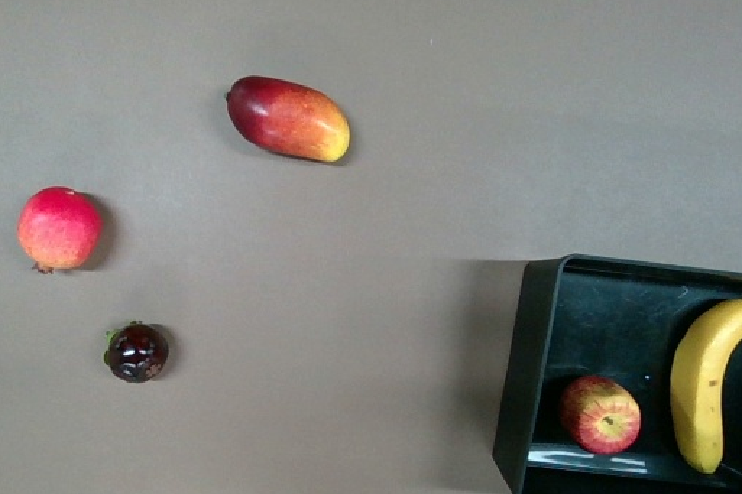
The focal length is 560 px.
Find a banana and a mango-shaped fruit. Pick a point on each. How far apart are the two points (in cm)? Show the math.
Banana: at (715, 334), depth ≈ 54.8 cm
Mango-shaped fruit: at (284, 117), depth ≈ 50.8 cm
Difference across the image ≈ 46.9 cm
Depth difference = 54.8 - 50.8 = 4.0 cm
Total distance = sqrt(difference across the image^2 + depth difference^2) = sqrt(46.9^2 + 4.0^2) = 47.1 cm
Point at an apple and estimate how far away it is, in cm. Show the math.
Location: (599, 410)
Opposite edges: (574, 439), (626, 388)
Span in pixels = sqrt((626 - 574)^2 + (439 - 388)^2) = 73 px
True span ≈ 6.9 cm
Distance = focal length * true span / span in pixels = 560 * 6.9 / 73 = 52.9 cm
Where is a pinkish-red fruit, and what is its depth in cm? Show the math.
Location: (58, 228)
Opposite edges: (23, 249), (95, 208)
Span in pixels = sqrt((95 - 23)^2 + (249 - 208)^2) = 83 px
True span ≈ 7.6 cm
Distance = focal length * true span / span in pixels = 560 * 7.6 / 83 = 51.3 cm
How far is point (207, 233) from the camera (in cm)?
58.3
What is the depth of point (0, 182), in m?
0.578
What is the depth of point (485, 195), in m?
0.571
